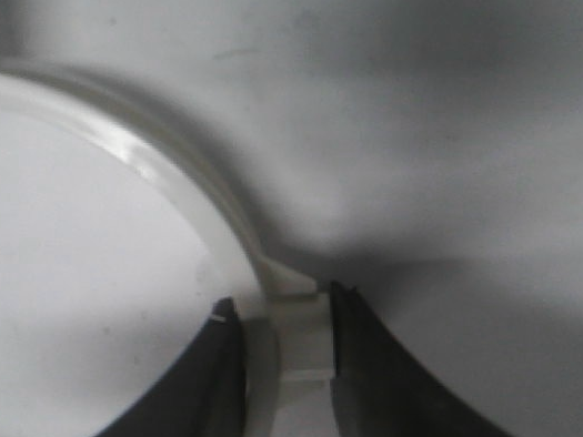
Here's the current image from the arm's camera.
### distance from camera to the spot at (573, 34)?
11.4 centimetres.

### closer one? the spot at (150, 286) / the spot at (382, 368)
The spot at (382, 368).

### Is the spot at (379, 326) located more distant from the camera compared to the spot at (211, 73)?
No.

### how far away is the spot at (412, 291) from the camera in this shot
13.0 centimetres.

### From the camera, how far is the spot at (479, 251)?
12.6 centimetres.

### How far is it from the spot at (150, 286) over to the spot at (479, 251)?
7.8 centimetres.

